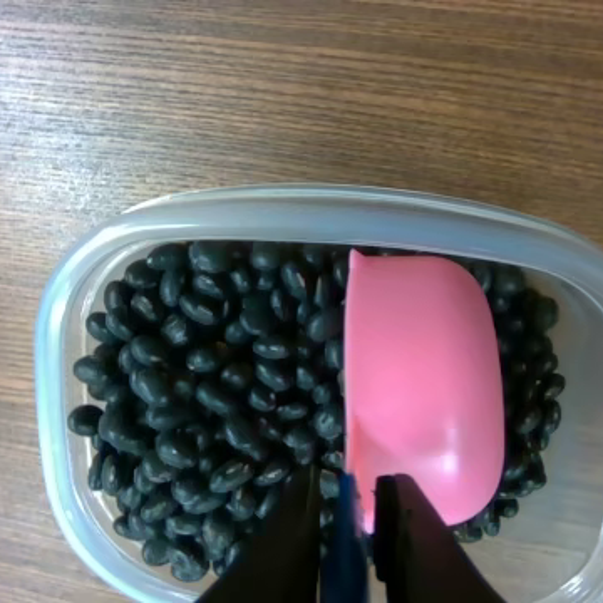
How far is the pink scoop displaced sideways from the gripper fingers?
right 0.6 inches

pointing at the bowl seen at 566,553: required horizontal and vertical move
right 3.3 inches and down 4.2 inches

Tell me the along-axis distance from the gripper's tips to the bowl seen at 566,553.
roughly 3.2 inches

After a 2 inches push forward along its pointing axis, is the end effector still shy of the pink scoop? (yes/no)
no

